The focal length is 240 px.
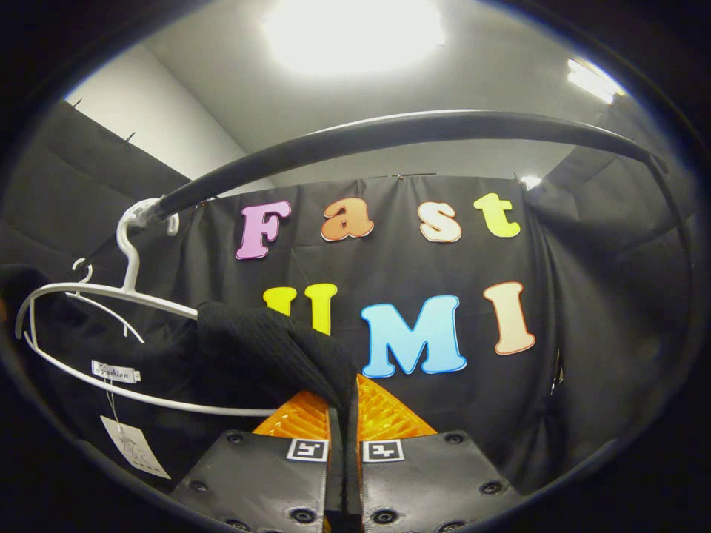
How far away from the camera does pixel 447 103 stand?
4.896ft

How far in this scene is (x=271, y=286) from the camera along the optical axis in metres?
0.892

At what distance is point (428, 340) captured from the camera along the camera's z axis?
741 mm

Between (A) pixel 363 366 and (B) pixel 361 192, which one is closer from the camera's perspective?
(A) pixel 363 366

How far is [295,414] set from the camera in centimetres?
8.4

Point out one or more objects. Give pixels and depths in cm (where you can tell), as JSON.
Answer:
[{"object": "rail", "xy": [404, 130], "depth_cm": 9.2}, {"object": "hanger", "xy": [95, 289]}]

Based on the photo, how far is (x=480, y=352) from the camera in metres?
0.689

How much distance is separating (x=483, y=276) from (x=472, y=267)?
2.21 inches

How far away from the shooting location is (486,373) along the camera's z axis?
65.1 cm

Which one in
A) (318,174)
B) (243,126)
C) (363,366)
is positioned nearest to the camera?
(363,366)

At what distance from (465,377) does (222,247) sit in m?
1.163

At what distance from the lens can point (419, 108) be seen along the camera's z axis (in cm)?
161.0

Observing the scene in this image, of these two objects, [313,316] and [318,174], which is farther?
[318,174]

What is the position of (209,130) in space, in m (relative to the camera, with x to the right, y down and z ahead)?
(-1.275, -1.395, 1.482)

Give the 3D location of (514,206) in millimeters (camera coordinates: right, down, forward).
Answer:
(762, -327, 919)

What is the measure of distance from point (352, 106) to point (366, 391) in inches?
88.33

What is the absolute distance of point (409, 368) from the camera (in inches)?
27.88

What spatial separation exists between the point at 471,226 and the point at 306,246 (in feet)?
2.312
